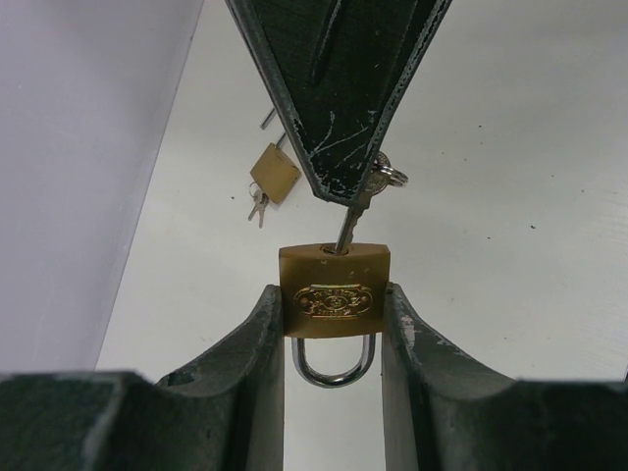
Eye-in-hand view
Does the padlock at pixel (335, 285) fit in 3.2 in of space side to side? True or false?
true
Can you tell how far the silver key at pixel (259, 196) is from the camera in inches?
Estimated at 21.8 in.
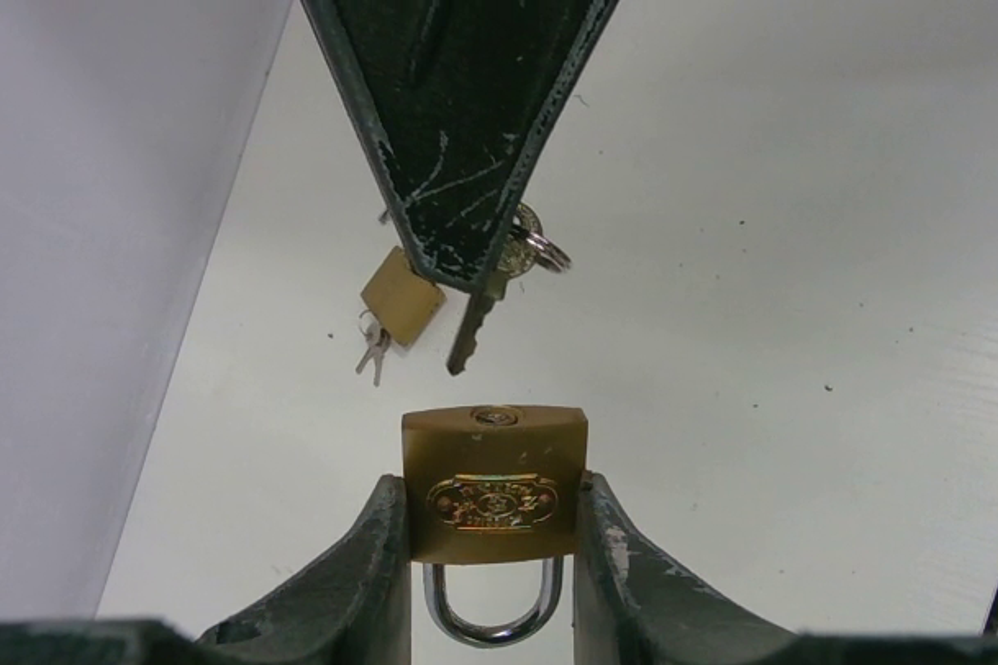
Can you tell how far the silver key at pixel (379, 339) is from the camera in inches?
Estimated at 21.9 in.
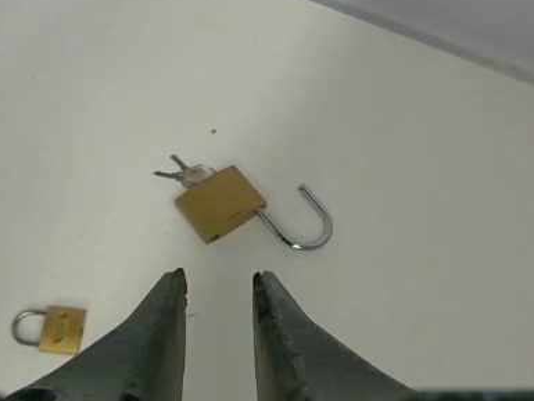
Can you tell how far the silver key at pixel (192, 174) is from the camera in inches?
Estimated at 22.2 in.
